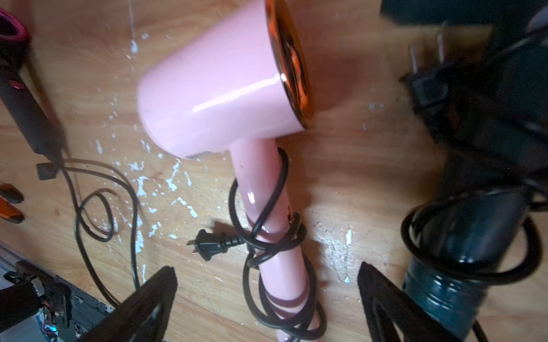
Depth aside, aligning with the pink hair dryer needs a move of 0.024 m left and 0.073 m up.
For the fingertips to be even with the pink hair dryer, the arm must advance 0.048 m.
